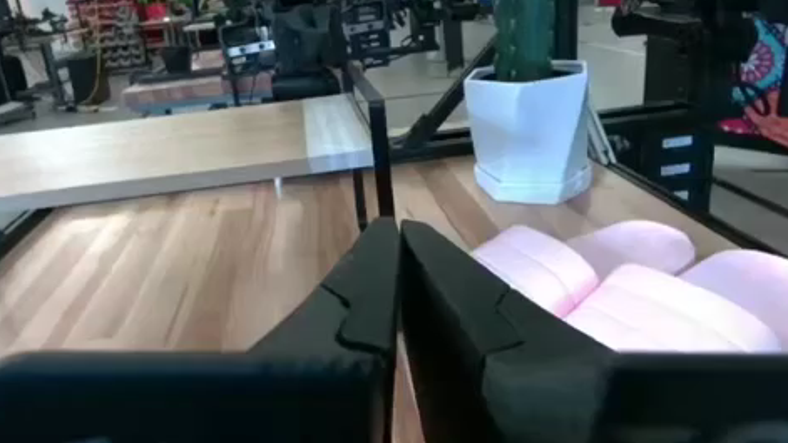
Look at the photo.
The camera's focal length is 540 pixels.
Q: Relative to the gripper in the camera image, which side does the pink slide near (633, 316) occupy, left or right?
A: right
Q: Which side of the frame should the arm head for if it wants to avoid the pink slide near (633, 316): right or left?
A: left
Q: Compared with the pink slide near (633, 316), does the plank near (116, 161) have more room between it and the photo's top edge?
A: no
